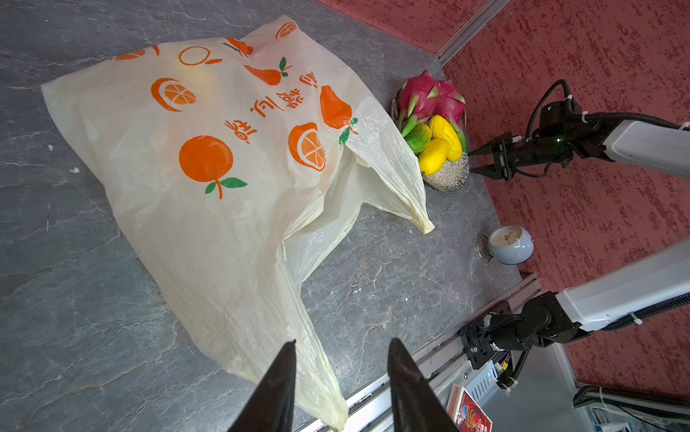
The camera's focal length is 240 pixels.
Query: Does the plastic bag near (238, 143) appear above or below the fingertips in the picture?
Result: above
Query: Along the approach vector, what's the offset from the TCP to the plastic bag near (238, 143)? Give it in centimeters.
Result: 15.8 cm
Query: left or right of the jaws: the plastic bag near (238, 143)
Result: left
